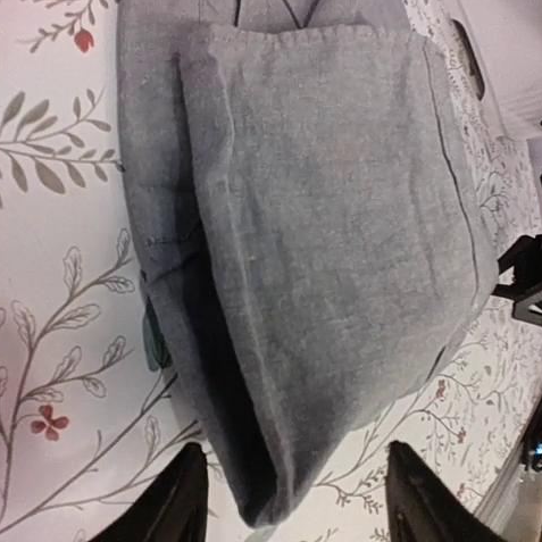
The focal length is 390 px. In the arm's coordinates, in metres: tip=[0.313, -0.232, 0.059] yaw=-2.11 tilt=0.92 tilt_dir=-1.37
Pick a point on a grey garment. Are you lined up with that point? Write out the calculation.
Grey garment: pixel (352, 255)
Where the gripper would land, going straight down: (210, 424)
Gap right in the image ~ 0.040 m
Gap up in the image ~ 0.060 m
Image right, in the arm's axes = (cos(yaw), sin(yaw)) = (cos(-2.11), sin(-2.11)) = (-0.513, -0.858)
Image up, in the arm's axes = (-sin(yaw), cos(yaw)) = (0.858, -0.513)
Move = gap right * image right + gap up * image up = 0.040 * (-0.513, -0.858) + 0.060 * (0.858, -0.513) = (0.031, -0.065) m
Goal = tip + move = (0.313, -0.232) + (0.031, -0.065) = (0.344, -0.297) m
Length of the move = sqrt(0.031**2 + (-0.065)**2) = 0.072 m
Lined up (within 0.02 m)? 0.072 >= 0.02, so no
